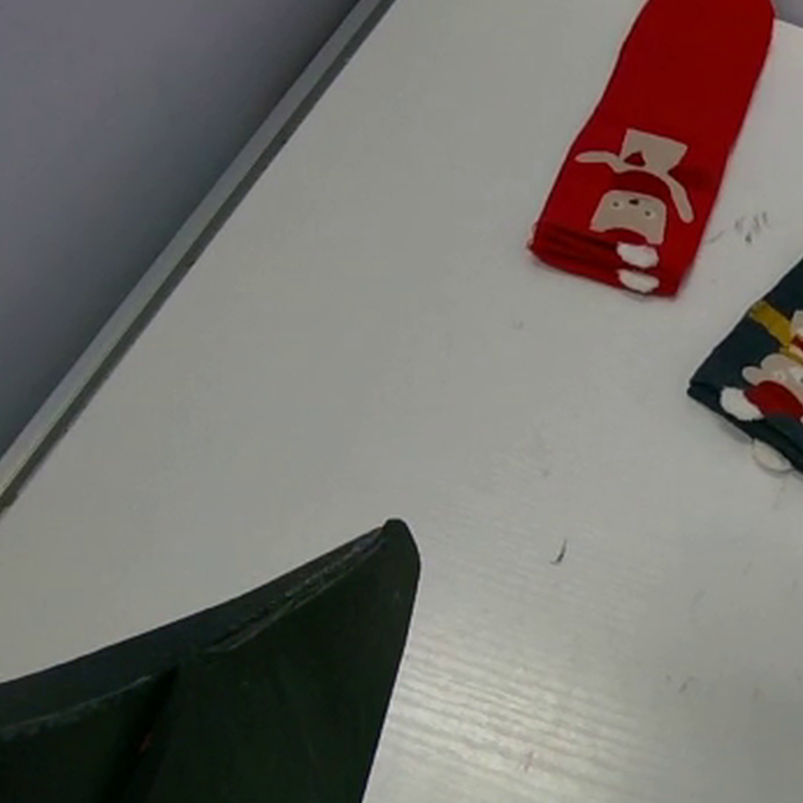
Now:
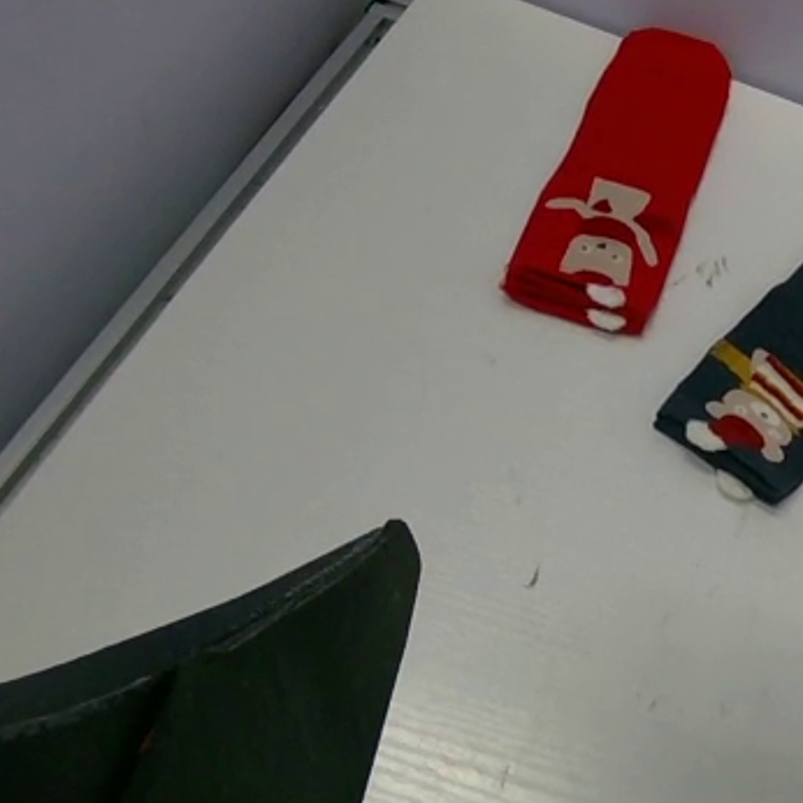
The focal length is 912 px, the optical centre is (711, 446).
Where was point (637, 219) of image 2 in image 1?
[672, 172]
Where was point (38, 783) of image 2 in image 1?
on the gripper
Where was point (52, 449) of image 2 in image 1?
[76, 420]
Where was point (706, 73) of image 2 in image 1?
[748, 13]
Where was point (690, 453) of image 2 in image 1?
[725, 422]
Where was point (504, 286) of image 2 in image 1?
[532, 246]
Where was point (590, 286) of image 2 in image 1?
[621, 245]
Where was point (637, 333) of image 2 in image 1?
[670, 294]
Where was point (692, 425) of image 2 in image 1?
[727, 393]
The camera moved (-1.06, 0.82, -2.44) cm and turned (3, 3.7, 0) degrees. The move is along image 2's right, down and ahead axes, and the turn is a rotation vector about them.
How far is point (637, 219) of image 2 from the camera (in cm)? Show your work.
Same point in image 1: (672, 172)
Lens distortion: small
Corrected for the turn = (672, 172) rotated by (-3, -3.7, 0) degrees = (614, 222)
Shift in x = 614 − 637 = -23 px
Pixels from centre = 614 − 711 = -97 px
Depth = (focal length × move right − pixels from centre × move ahead) / shift = (912 × (-1.06) − (-97) × (-2.44)) / (-23) = (-966.72 − 236.68) / (-23) = -1203.4 / (-23) = 52.3 cm
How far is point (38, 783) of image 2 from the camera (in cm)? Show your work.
Same point in image 1: it moves with the camera, so can't triangulate
Depth by eye ≈ 6.7 cm
